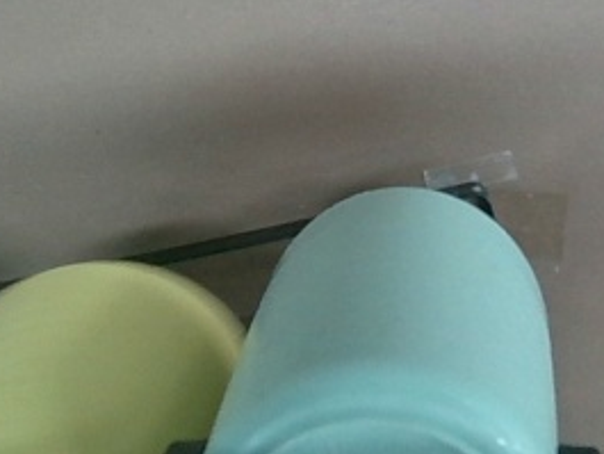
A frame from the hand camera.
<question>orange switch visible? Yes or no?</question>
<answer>no</answer>
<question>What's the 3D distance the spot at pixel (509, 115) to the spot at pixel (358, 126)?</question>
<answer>Around 0.049 m.</answer>
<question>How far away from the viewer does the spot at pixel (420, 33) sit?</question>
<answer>Roughly 0.276 m.</answer>
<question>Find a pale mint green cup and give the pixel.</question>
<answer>(386, 441)</answer>
